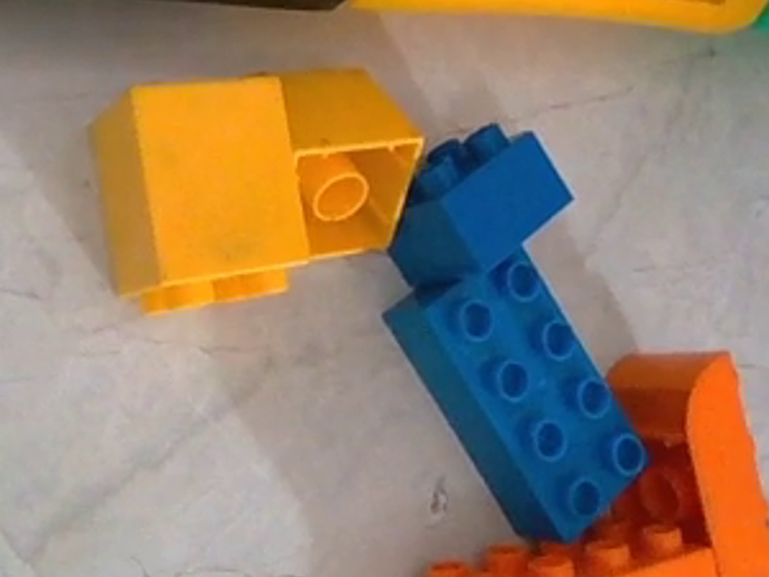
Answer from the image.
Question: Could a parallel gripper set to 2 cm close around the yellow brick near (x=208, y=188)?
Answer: no

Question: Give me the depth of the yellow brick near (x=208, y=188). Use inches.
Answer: The camera is 7.6 in from the yellow brick near (x=208, y=188).

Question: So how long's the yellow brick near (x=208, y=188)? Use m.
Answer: 0.068 m, roughly.

